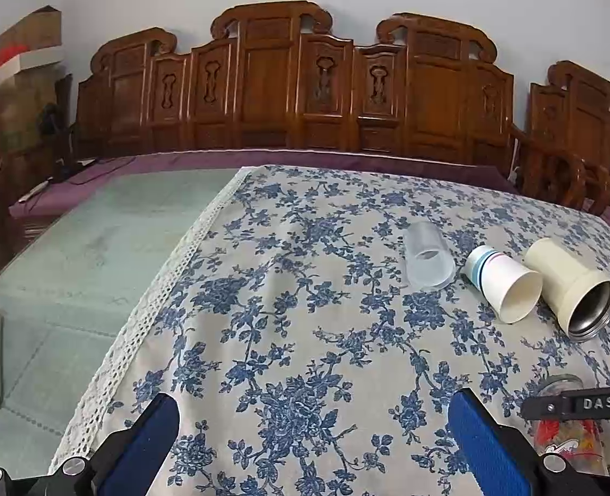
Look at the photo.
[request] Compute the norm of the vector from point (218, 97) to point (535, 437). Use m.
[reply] 1.53
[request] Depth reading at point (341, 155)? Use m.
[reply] 1.27
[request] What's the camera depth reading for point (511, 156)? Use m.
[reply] 1.23
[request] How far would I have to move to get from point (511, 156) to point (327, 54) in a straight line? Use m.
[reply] 0.89
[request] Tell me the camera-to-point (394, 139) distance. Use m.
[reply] 1.30
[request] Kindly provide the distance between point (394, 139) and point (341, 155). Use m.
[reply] 0.24
